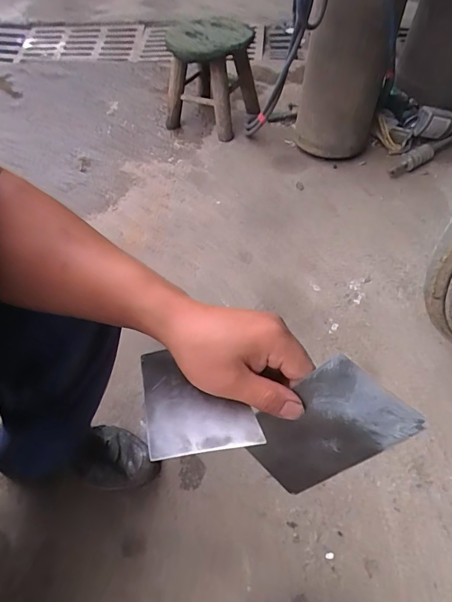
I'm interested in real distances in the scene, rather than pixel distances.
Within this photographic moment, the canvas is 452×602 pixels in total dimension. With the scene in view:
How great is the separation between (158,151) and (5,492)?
1.044m

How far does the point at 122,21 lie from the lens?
1.966 metres

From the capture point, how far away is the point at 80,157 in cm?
128.5

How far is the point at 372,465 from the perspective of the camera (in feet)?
2.184

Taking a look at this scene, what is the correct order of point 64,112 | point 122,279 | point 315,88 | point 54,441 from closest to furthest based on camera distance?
point 122,279 → point 54,441 → point 315,88 → point 64,112

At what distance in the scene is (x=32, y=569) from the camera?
592 millimetres

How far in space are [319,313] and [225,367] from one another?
2.075ft

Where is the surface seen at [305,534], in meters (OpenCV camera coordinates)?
(0.120, 0.353, 0.610)

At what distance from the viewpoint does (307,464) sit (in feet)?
1.037

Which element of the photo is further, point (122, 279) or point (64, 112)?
point (64, 112)

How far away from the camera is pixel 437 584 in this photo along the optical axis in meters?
0.564

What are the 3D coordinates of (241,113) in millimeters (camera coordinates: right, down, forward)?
(57, -667, 1431)

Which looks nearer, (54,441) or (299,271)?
(54,441)

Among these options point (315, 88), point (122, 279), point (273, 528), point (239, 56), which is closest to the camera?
point (122, 279)

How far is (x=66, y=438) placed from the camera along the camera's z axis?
1.805 ft

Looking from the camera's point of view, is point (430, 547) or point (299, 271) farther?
point (299, 271)

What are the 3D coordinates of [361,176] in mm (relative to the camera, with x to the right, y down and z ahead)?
(399, -365, 1186)

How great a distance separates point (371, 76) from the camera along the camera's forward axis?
1065mm

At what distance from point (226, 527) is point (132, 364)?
34.4 cm

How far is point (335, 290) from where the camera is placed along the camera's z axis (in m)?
0.911

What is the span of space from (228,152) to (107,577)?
112.0cm

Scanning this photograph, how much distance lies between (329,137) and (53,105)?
1.035 metres

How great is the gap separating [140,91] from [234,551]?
152.8cm
